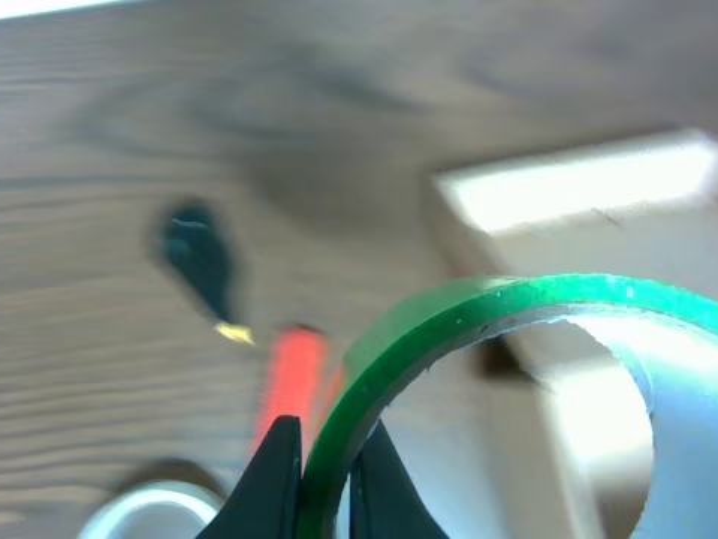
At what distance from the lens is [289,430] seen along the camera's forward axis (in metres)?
0.08

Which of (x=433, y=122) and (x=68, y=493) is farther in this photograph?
(x=433, y=122)

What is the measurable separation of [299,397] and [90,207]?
0.591 feet

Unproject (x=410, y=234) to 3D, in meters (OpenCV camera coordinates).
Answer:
(0.034, -0.024, 0.335)

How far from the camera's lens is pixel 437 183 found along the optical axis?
1.127 feet

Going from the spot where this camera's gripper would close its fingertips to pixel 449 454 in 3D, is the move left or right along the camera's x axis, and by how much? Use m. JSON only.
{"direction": "right", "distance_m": 0.067}

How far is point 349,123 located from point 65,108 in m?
0.19

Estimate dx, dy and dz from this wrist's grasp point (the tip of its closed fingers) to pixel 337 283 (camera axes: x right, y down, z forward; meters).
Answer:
(-0.006, -0.024, 0.226)

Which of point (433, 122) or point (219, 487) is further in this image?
point (433, 122)

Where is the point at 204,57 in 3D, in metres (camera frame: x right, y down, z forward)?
(-0.107, -0.145, 0.325)

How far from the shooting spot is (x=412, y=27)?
14.09 inches

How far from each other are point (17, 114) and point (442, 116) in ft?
0.94

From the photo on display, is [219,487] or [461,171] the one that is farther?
[461,171]

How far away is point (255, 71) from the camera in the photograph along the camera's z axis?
33.0 centimetres

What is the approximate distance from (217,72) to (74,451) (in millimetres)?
260

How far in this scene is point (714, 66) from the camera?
0.41 m

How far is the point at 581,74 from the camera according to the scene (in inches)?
14.95

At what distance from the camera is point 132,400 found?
289 millimetres

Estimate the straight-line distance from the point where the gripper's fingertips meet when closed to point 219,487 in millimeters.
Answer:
233

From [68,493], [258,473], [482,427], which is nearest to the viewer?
[258,473]

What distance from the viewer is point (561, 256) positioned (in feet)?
1.17

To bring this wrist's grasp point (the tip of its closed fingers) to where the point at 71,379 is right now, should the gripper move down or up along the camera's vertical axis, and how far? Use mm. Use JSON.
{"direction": "down", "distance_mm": 34}

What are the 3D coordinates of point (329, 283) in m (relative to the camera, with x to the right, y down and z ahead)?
(-0.020, 0.009, 0.320)

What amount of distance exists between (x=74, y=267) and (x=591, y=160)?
36.3 cm

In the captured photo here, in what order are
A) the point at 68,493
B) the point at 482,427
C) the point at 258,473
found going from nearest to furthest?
the point at 258,473 < the point at 68,493 < the point at 482,427

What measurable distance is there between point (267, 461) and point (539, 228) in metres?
0.33

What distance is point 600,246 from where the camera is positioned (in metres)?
0.36
